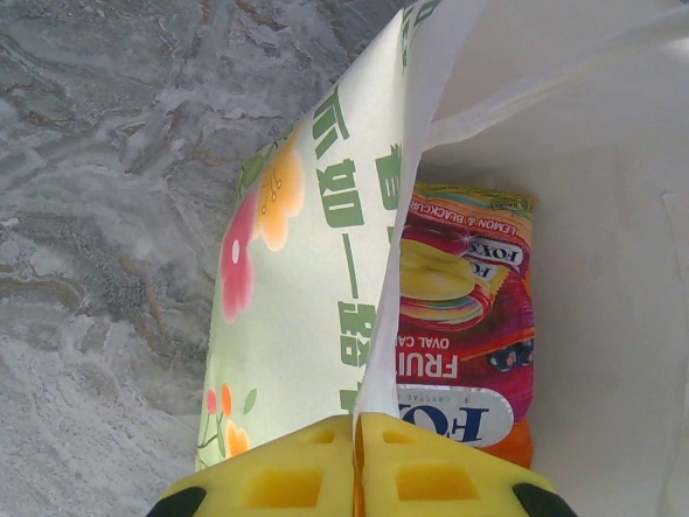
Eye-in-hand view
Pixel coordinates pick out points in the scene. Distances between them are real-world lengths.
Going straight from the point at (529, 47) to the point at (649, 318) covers 0.136 m.
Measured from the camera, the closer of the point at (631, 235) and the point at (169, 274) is the point at (631, 235).
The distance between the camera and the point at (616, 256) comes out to 0.213 m.
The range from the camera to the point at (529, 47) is 0.152 m.
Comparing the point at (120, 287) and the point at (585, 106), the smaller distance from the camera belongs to the point at (585, 106).
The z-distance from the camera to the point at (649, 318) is 0.205 m.
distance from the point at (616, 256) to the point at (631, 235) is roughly 0.012 m
